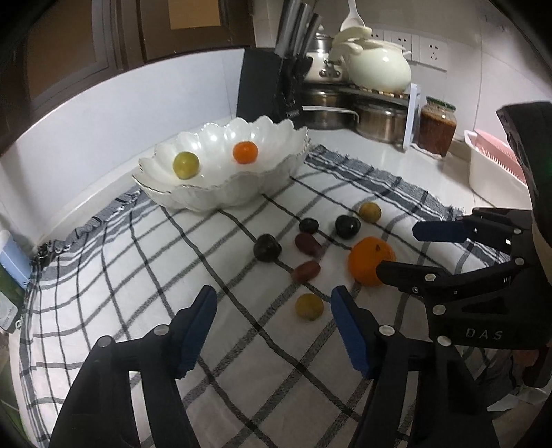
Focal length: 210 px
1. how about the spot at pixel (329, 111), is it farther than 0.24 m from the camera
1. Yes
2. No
1
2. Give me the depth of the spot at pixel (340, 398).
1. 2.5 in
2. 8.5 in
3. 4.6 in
3
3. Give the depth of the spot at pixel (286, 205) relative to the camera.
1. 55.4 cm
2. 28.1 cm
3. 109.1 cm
2
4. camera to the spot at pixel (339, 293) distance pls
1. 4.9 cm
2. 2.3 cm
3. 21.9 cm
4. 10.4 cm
4
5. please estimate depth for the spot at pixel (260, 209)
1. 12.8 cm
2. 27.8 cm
2
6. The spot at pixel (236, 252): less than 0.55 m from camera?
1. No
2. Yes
2
